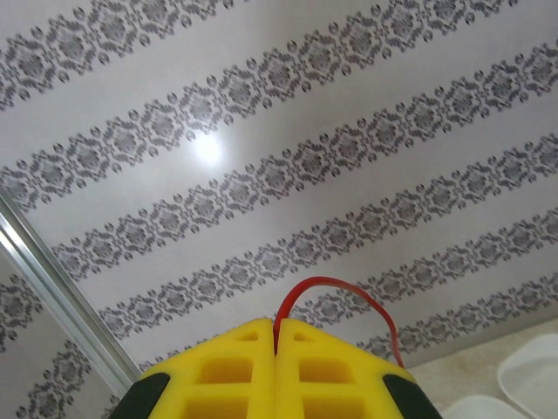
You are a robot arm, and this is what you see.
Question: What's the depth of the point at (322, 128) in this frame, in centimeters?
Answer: The camera is 50.5 cm from the point at (322, 128).

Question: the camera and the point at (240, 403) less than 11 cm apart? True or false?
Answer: true

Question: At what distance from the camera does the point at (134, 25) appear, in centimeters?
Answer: 43.6 cm or so.

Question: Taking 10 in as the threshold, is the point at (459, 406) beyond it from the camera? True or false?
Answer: true

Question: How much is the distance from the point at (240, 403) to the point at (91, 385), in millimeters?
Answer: roughly 633 mm

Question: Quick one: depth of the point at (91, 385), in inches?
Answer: Close to 22.1 in.

